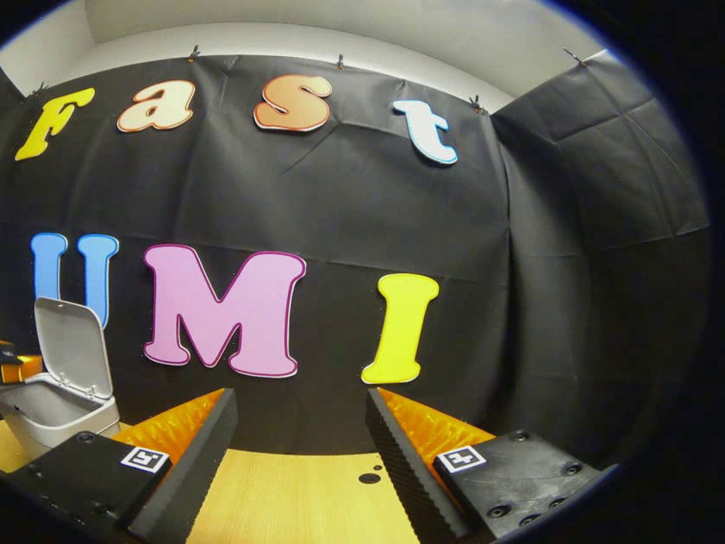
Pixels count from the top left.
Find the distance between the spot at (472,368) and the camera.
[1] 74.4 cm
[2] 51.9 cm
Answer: 1
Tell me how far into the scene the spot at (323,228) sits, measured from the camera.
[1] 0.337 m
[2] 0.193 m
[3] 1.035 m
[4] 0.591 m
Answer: 4
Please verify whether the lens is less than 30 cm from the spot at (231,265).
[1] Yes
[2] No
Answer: 2
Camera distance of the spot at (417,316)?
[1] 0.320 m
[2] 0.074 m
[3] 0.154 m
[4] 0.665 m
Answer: 4
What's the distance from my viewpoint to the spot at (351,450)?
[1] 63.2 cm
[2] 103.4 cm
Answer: 1
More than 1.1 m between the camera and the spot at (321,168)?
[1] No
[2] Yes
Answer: 1
